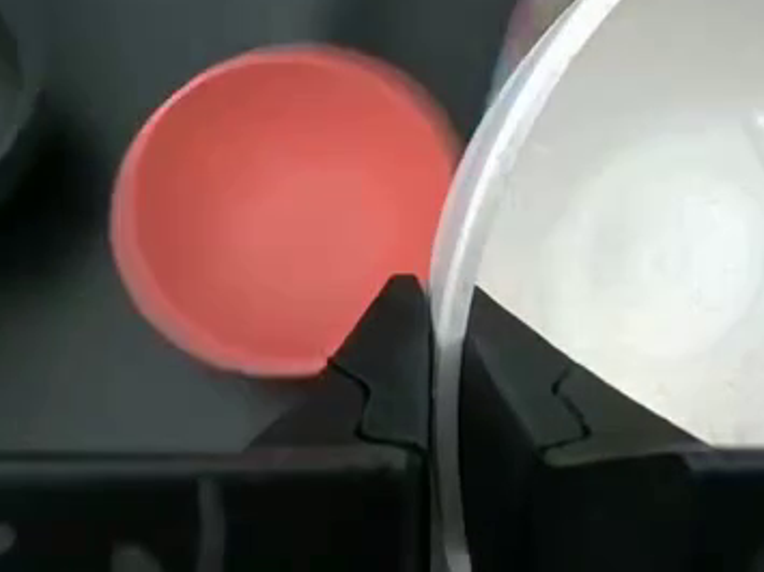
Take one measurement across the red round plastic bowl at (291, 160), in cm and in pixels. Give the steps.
Real size ≈ 15.6 cm
Edge pixels: (148, 319), (412, 84)
Size in the image = √((412 − 148)² + (319 − 84)²) = 353 px
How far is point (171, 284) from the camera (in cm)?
30.4
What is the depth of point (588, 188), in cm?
13.5
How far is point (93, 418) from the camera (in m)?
0.336
